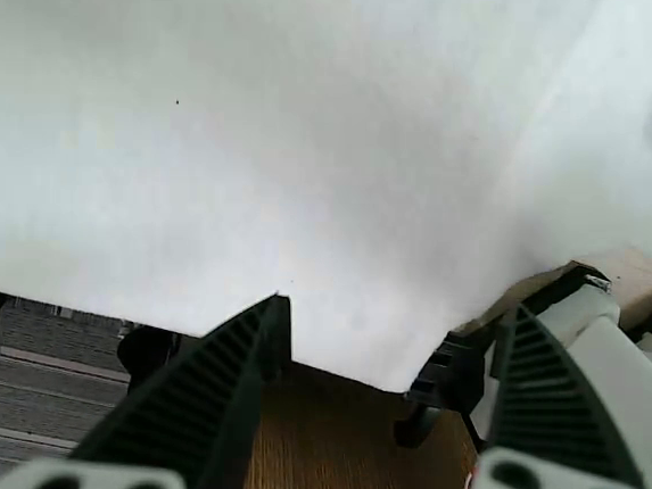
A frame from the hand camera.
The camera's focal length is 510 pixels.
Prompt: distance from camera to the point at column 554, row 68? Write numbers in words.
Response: Eighteen centimetres.

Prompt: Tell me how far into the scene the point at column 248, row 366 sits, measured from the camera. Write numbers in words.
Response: Eleven centimetres.

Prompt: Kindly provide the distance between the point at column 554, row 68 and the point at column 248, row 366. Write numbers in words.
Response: Fifteen centimetres.

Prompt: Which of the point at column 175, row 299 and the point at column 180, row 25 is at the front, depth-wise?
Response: The point at column 180, row 25.

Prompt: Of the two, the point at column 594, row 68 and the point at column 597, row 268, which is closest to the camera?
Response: The point at column 594, row 68.

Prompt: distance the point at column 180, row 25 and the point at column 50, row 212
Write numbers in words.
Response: Eight centimetres.

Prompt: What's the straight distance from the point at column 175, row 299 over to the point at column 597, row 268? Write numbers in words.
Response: Eighteen centimetres.

